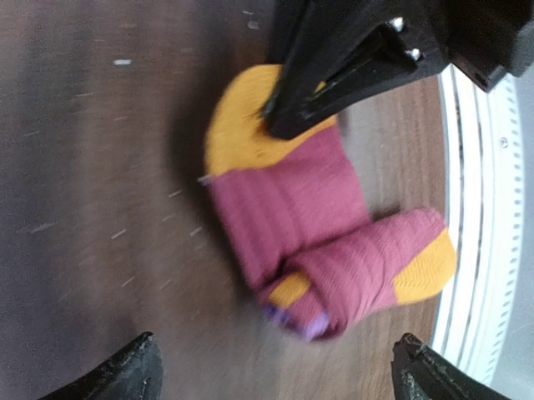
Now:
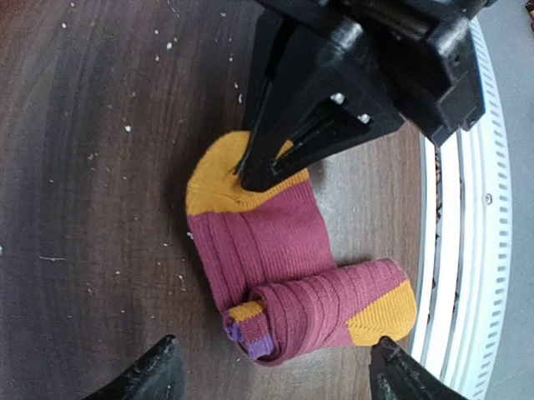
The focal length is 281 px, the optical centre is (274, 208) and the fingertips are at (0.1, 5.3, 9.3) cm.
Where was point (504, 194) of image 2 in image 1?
[516, 140]
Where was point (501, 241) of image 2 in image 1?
[516, 186]
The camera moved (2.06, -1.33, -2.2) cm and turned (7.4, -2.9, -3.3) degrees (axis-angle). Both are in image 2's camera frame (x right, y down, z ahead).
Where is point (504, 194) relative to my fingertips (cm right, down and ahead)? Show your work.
In image 1: (516, 140)
Lens distortion: too large to triangulate
Depth by eye: about 20.9 cm
Right of the camera: about 22.3 cm
Down from the camera: about -1.4 cm
From the fingertips = (right, down, depth) - fingertips = (22.3, -1.4, 20.9) - (0.1, 5.3, 9.3) = (22.2, -6.7, 11.6) cm
Would closing now pinch that exact spot? no
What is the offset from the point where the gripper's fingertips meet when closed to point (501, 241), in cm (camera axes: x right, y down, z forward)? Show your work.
In image 1: (516, 186)
Lens distortion: too large to triangulate
Depth by eye: about 20.5 cm
Right of the camera: about 21.6 cm
Down from the camera: about 3.1 cm
From the fingertips = (right, down, depth) - fingertips = (21.6, 3.1, 20.5) - (0.1, 5.3, 9.3) = (21.5, -2.2, 11.2) cm
Would closing now pinch that exact spot? no
